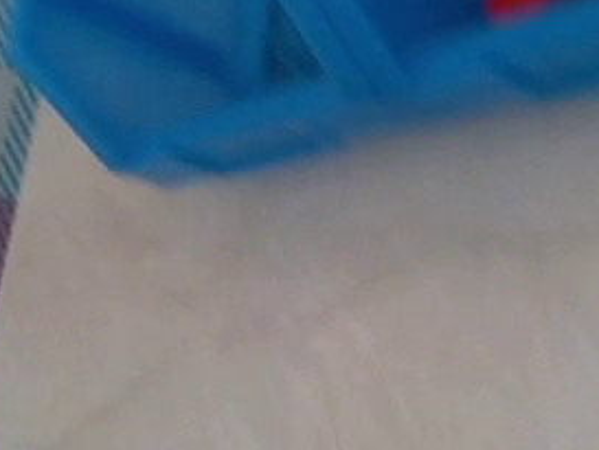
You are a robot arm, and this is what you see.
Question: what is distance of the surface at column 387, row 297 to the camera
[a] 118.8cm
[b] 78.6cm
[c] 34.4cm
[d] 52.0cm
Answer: c

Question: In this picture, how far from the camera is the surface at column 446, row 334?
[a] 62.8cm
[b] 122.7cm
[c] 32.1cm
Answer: c

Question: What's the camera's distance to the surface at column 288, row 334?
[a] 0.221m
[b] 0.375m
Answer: b

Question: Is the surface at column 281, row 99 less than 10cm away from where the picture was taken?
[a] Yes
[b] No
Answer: b

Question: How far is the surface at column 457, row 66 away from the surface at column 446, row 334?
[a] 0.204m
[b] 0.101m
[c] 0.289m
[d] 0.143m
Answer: b

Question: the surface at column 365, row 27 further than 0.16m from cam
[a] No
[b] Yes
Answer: b

